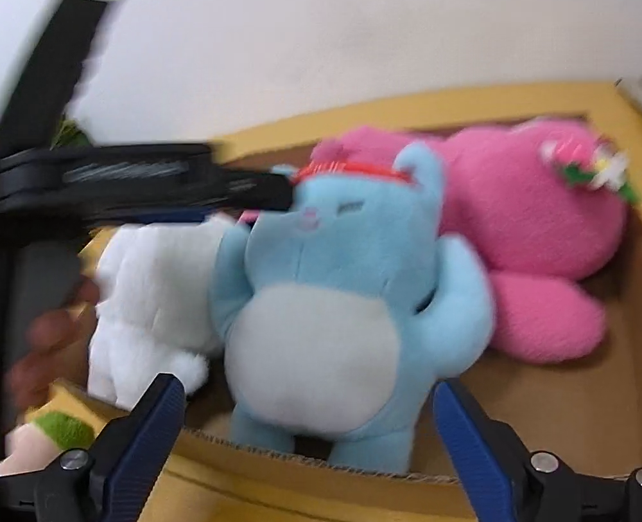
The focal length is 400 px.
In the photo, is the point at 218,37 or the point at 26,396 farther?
the point at 218,37

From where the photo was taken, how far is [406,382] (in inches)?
7.99

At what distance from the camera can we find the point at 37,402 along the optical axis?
138 millimetres

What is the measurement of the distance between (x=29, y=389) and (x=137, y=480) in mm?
102

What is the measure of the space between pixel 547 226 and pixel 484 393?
120mm

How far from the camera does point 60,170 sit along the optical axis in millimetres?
112

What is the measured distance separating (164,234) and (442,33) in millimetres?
686

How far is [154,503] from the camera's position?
0.802ft

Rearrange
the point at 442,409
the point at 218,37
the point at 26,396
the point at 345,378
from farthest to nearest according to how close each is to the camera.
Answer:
the point at 218,37
the point at 345,378
the point at 26,396
the point at 442,409

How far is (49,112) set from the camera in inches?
4.71

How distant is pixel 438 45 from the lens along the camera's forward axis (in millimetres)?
692

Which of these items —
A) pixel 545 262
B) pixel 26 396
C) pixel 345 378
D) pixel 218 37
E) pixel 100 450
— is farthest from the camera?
pixel 218 37

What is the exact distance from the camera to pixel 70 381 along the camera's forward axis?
28.2cm

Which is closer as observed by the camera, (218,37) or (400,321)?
(400,321)

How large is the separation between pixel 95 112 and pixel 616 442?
4.396ft

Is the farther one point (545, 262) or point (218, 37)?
point (218, 37)

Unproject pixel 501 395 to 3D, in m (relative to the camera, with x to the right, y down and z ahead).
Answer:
(0.120, 0.088, 0.233)

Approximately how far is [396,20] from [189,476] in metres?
0.811

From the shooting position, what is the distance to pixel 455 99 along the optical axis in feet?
2.271

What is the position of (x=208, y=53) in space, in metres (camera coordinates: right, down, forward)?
(-0.263, -0.496, 0.826)

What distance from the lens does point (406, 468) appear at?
20.9 cm

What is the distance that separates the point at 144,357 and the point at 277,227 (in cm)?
14.6

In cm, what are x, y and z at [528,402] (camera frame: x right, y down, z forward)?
(13.6, 9.0, 22.2)
